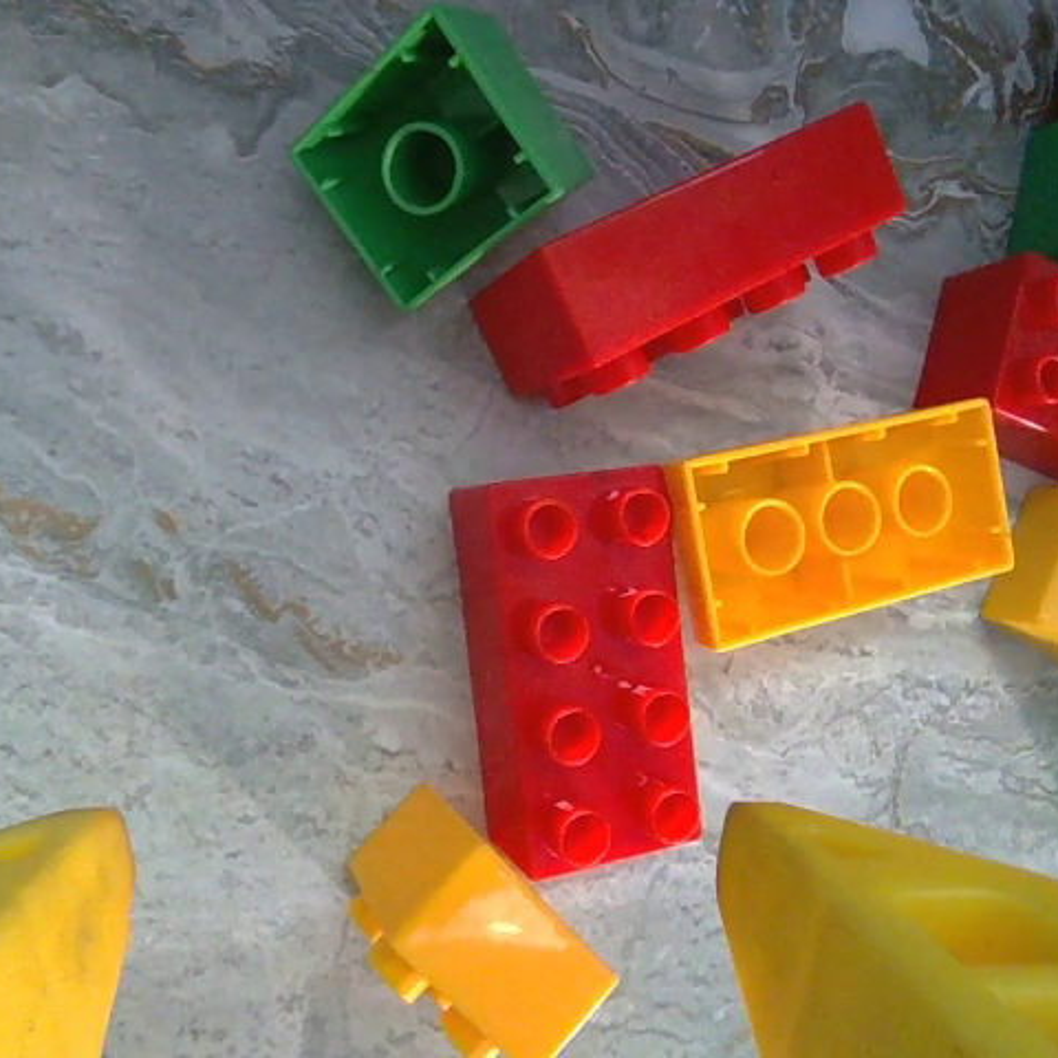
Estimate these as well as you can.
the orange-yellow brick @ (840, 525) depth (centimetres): 15.1
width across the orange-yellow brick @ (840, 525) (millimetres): 31
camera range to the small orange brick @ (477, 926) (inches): 4.7
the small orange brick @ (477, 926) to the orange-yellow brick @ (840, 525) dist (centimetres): 9.2
